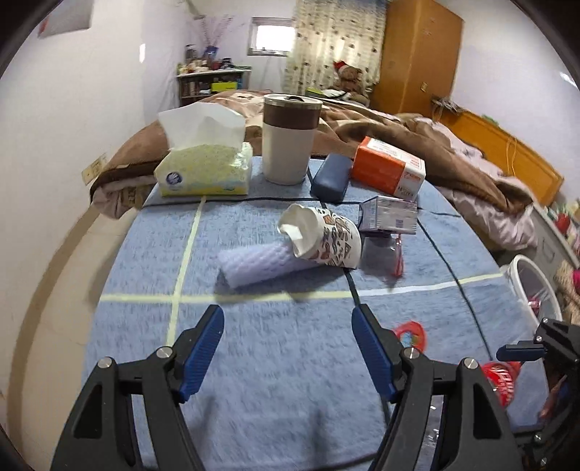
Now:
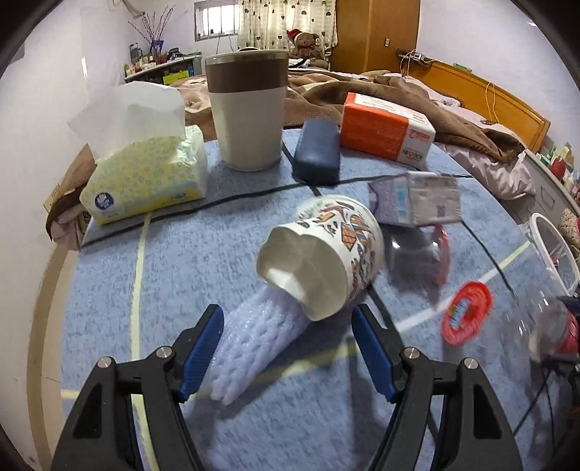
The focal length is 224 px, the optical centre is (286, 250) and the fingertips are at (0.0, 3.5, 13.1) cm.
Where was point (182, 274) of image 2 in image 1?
[225, 235]
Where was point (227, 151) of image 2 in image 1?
[267, 167]
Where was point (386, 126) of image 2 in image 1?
[387, 167]
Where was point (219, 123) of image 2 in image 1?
[265, 146]
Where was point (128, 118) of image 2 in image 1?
[202, 125]
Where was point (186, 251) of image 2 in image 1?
[230, 222]
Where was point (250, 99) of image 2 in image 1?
[290, 134]
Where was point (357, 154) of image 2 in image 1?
[362, 186]
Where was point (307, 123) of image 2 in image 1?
[330, 156]
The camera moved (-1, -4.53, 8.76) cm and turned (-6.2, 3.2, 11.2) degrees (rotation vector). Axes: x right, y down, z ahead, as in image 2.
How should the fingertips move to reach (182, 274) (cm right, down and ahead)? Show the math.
Same point in image 1: (225, 235)
Lens distortion: small
Without the rotation = (225, 235) rotated by (6.2, -3.2, -11.2) degrees = (206, 224)
Shift in y = 224 - 274 = -50 px
Pixels from centre = 224 - 250 = -26 px
Depth = (focal length × move down - pixels from centre × move ahead) / shift = (224 × (-4.53) - (-26) × 8.76) / (-50) = (-1014.72 - (-227.76)) / (-50) = -786.96 / (-50) = 15.7 cm
Right of the camera ≈ -8.0 cm
Down from the camera ≈ 1.8 cm
Offset = (right, down, depth) - fingertips = (-8.0, 1.8, 15.7) - (0.0, 3.5, 13.1) = (-8.0, -1.7, 2.6) cm
Between the fingers? no
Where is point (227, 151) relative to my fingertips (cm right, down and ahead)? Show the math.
Same point in image 1: (267, 167)
Lens distortion: small
Without the rotation = (267, 167) rotated by (6.2, -3.2, -11.2) degrees = (234, 144)
Shift in x = 234 - 227 = 7 px, too small to triangulate
Depth ≈ 22.1 cm
Right of the camera ≈ -6.5 cm
Down from the camera ≈ -10.8 cm
Offset = (right, down, depth) - fingertips = (-6.5, -10.8, 22.1) - (0.0, 3.5, 13.1) = (-6.5, -14.3, 9.0) cm
Between the fingers? no
